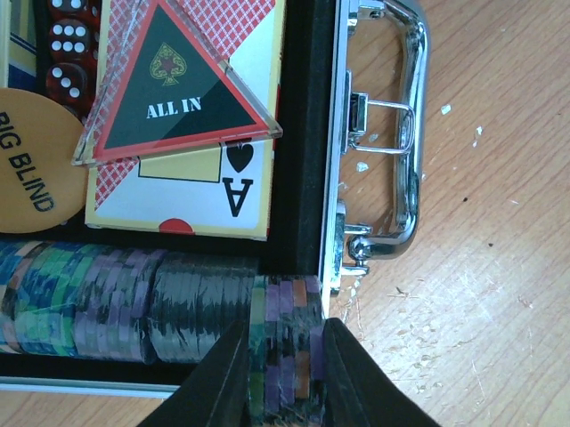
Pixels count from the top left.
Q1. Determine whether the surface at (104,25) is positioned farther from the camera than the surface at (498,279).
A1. Nope

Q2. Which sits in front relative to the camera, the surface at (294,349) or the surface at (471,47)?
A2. The surface at (294,349)

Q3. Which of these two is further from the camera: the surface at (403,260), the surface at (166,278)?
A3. The surface at (403,260)

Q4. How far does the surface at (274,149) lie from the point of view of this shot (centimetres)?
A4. 12.4 cm

